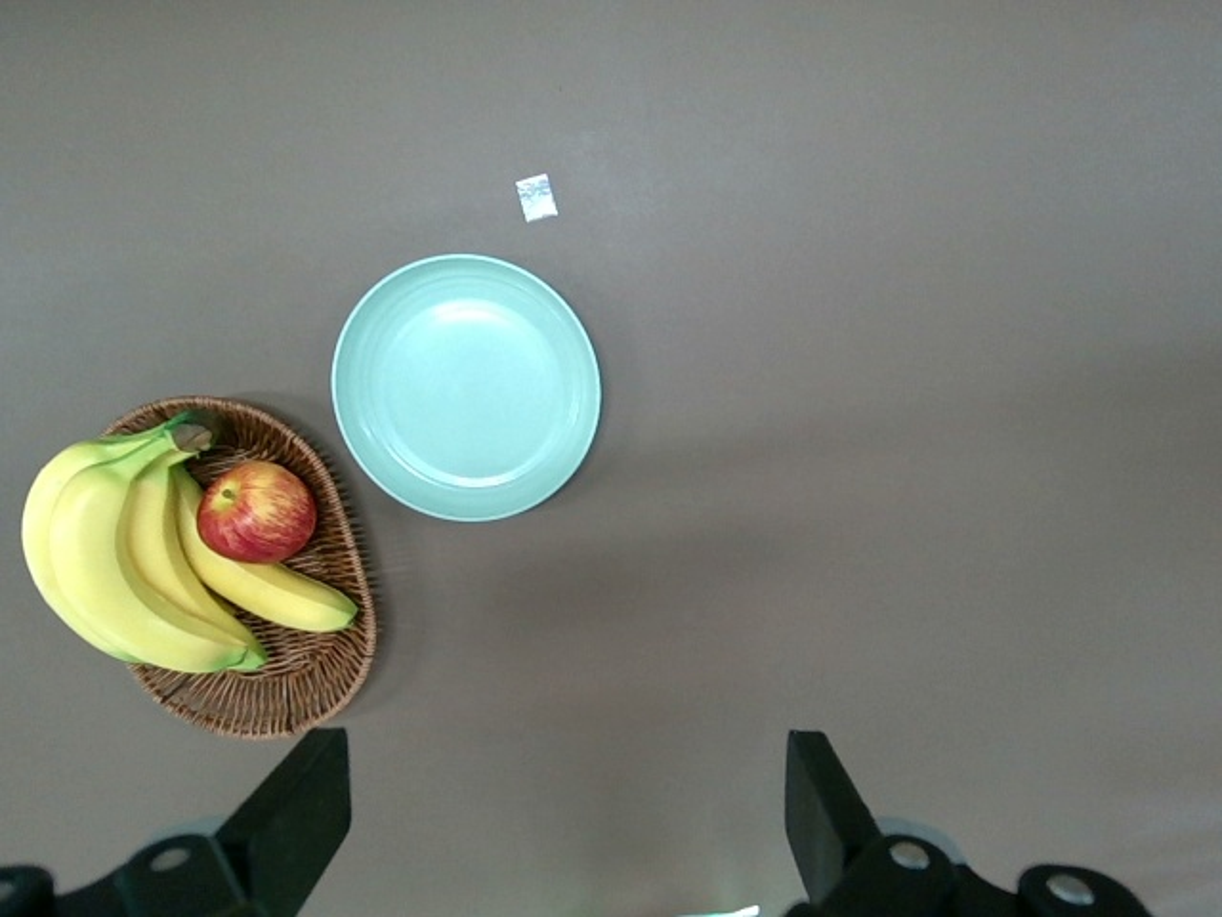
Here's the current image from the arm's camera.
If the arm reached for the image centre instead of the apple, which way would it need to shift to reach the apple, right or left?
Left

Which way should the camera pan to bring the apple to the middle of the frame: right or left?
Left

